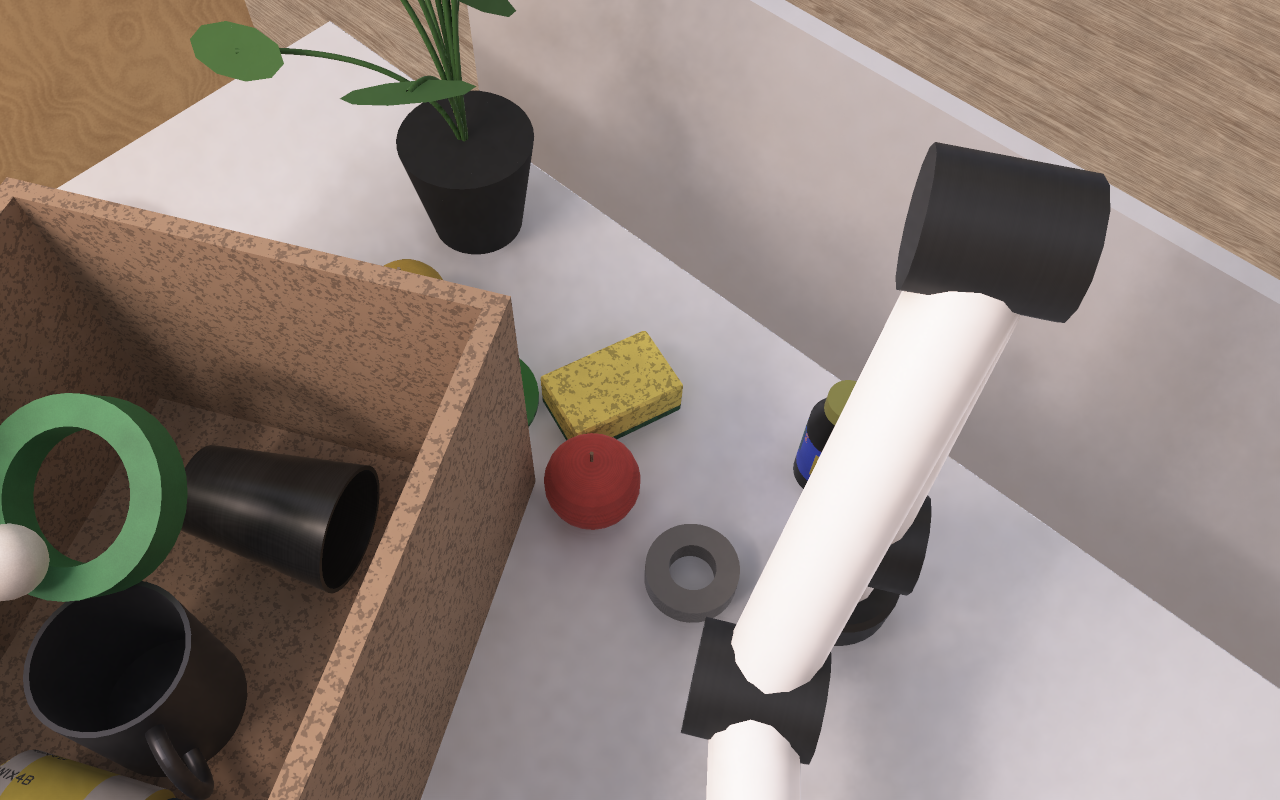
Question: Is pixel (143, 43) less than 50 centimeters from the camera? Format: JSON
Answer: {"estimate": false}

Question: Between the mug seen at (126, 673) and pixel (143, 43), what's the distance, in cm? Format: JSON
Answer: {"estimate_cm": 70.4}

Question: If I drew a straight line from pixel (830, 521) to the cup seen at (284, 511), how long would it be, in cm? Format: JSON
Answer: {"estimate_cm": 34.5}

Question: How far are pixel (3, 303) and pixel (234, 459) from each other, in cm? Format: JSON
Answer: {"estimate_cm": 15.6}

